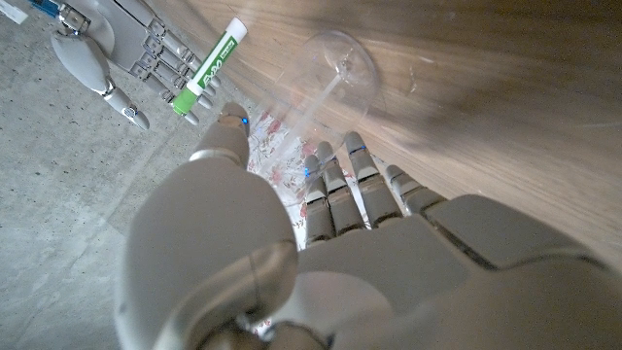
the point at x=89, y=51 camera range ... 256 mm.
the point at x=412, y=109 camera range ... 147 mm.
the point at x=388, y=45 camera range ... 115 mm.
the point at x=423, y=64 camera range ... 109 mm.
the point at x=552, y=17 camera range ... 62 mm.
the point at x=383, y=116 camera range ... 185 mm.
